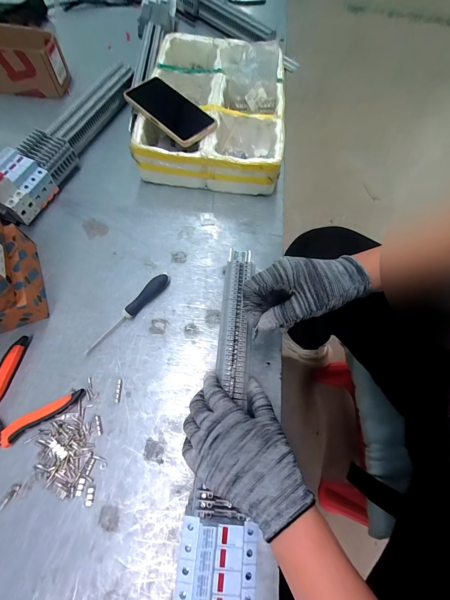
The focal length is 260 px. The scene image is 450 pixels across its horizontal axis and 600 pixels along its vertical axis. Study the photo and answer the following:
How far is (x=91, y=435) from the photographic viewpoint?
1.085ft

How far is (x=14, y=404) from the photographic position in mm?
342

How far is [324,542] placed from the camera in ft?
0.745

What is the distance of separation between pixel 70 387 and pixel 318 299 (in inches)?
13.24

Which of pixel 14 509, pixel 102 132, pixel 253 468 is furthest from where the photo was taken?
pixel 102 132

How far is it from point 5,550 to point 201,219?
494 mm

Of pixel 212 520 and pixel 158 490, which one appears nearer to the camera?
pixel 212 520

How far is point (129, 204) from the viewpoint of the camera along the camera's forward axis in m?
0.470

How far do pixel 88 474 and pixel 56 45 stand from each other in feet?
2.533

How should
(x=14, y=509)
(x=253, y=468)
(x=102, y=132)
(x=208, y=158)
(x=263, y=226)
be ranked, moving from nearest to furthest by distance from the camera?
(x=253, y=468)
(x=14, y=509)
(x=208, y=158)
(x=263, y=226)
(x=102, y=132)

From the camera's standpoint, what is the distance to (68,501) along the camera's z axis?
11.89 inches

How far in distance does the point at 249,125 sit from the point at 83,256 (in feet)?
1.225

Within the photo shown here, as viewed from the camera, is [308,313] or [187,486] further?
[187,486]

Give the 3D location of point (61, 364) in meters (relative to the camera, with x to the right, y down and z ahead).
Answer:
(-0.228, 0.091, 0.365)

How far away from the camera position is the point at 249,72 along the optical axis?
0.473m

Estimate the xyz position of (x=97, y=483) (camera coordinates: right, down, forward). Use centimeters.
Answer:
(-15.3, 22.0, 31.3)

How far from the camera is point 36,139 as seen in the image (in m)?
0.457

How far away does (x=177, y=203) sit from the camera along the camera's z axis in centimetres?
47.8

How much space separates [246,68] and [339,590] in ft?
2.284

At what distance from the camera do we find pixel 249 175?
0.446m

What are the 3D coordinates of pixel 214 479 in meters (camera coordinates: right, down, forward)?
(-0.010, 0.175, 0.255)

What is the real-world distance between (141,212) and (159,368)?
0.275 metres

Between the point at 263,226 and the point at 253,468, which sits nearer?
the point at 253,468
